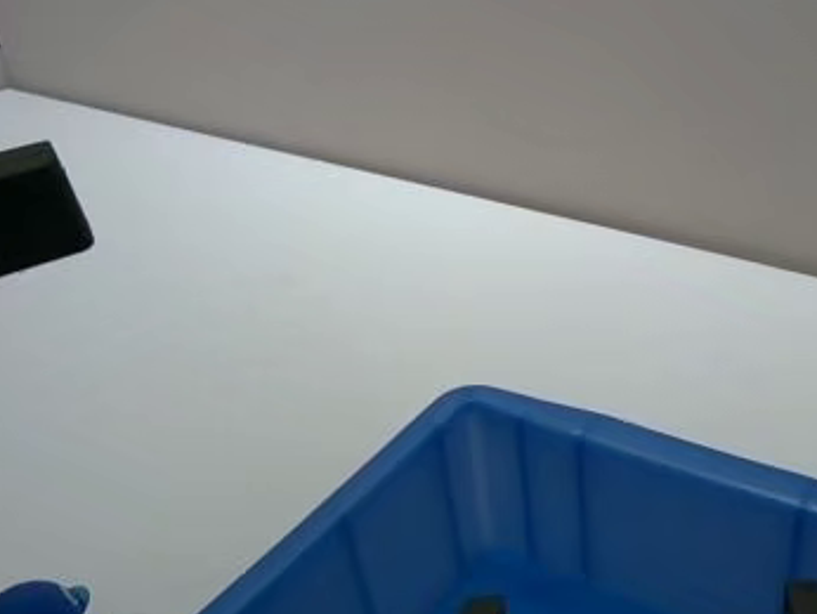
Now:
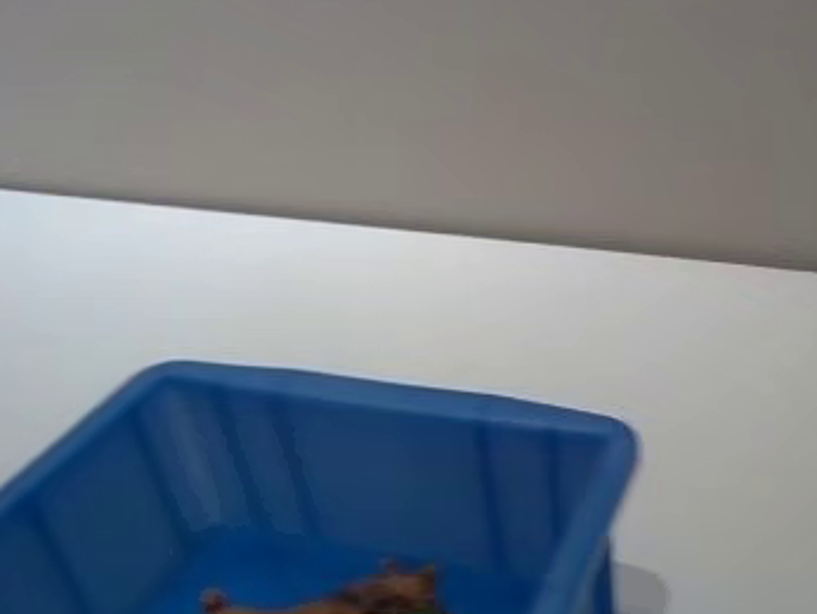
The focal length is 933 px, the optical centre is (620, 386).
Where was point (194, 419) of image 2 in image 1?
[491, 446]
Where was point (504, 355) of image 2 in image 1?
[778, 399]
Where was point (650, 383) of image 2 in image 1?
out of view
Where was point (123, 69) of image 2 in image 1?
[420, 50]
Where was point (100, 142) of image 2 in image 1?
[385, 118]
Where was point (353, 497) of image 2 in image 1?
[638, 551]
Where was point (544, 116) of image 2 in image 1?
out of view
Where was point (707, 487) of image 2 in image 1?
out of view
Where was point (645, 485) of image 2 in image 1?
out of view
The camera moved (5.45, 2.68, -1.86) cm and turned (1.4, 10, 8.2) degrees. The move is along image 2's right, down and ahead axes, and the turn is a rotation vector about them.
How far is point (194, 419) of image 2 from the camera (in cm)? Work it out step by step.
Same point in image 1: (491, 446)
Lens distortion: small
Without the rotation = (491, 446) rotated by (-1.4, -10, -8.2) degrees = (331, 502)
Parallax in x = 331 - 194 = 137 px
Pixels from centre = 331 - 620 = -289 px
Depth = (focal length * move right - pixels from centre * move ahead) / parallax = (933 * 5.45 - (-289) * (-1.86)) / 137 = (5084.85 - 537.54) / 137 = 4547.31 / 137 = 33.2 cm
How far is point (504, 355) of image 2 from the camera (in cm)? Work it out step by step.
Same point in image 1: (778, 399)
Lens distortion: small
Without the rotation = (778, 399) rotated by (-1.4, -10, -8.2) degrees = (616, 411)
Parallax in x = 616 - 504 = 112 px
Pixels from centre = 616 - 620 = -4 px
Depth = (focal length * move right - pixels from centre * move ahead) / parallax = (933 * 5.45 - (-4) * (-1.86)) / 112 = (5084.85 - 7.44) / 112 = 5077.41 / 112 = 45.3 cm
